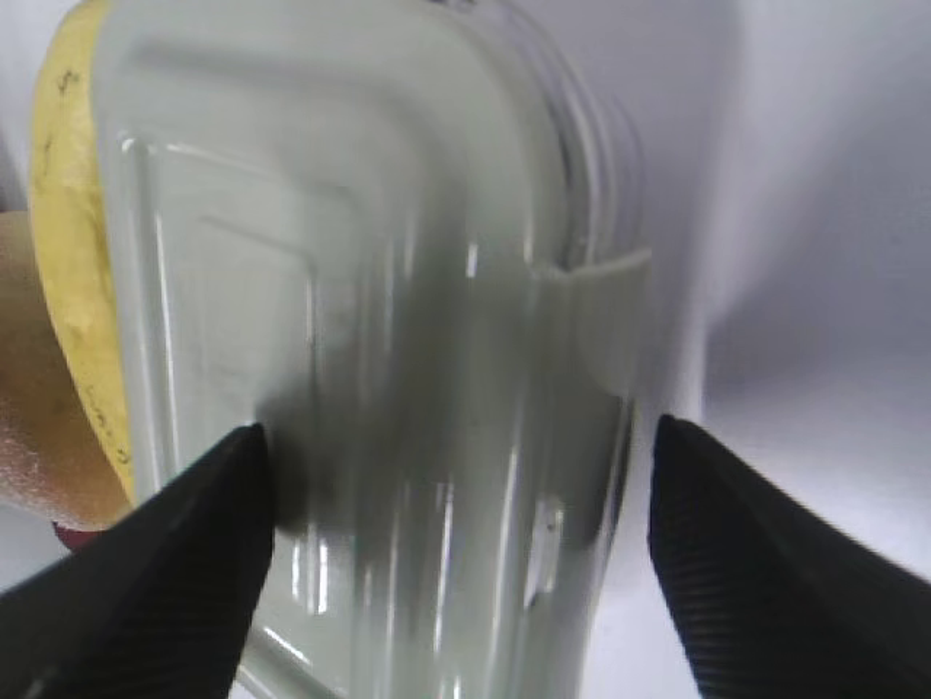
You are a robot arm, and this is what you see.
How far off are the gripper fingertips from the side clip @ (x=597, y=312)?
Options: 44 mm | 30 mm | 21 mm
44 mm
